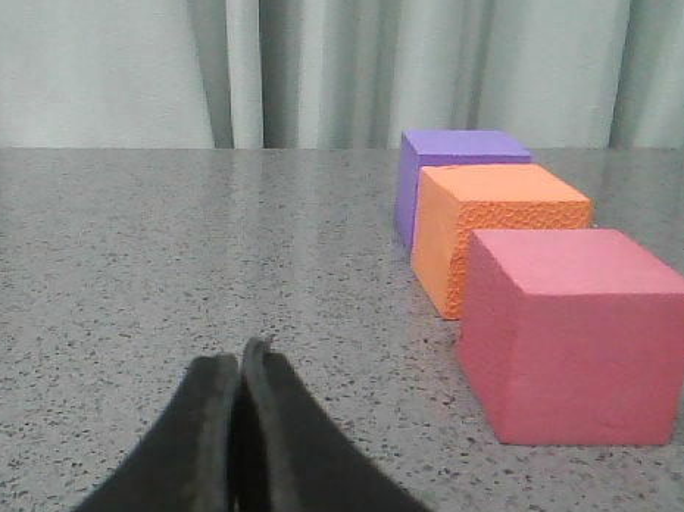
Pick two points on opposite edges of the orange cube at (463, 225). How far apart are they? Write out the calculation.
Actual size ≈ 8.1 cm
Edges: (411, 263), (543, 169)
Size in the image = √((543 − 411)² + (263 − 169)²) = 162 px
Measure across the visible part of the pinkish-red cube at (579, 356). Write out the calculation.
Actual size ≈ 8.2 cm
Edges: (578, 442), (581, 229)
Size in the image = √((581 − 578)² + (442 − 229)²) = 213 px
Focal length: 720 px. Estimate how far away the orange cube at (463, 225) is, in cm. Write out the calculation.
Distance from the camera = focal length × actual size ÷ size in the image = 720 × 8.1 ÷ 162 = 36.0 cm
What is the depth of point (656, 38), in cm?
62.3
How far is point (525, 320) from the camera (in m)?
0.24
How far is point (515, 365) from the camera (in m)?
0.25
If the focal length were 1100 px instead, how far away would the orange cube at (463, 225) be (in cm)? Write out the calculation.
Distance from the camera = focal length × actual size ÷ size in the image = 1100 × 8.1 ÷ 162 = 55.0 cm
